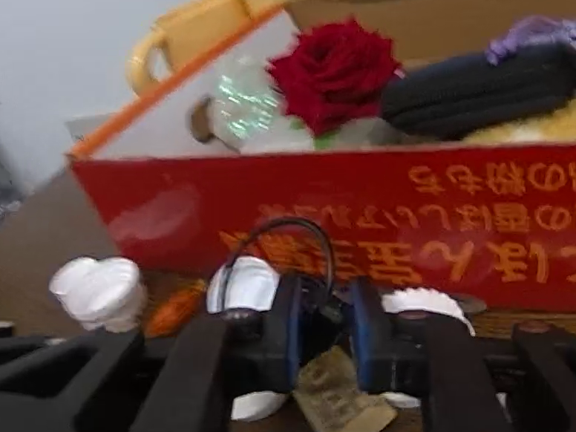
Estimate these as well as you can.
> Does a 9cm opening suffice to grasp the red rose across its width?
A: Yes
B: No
A
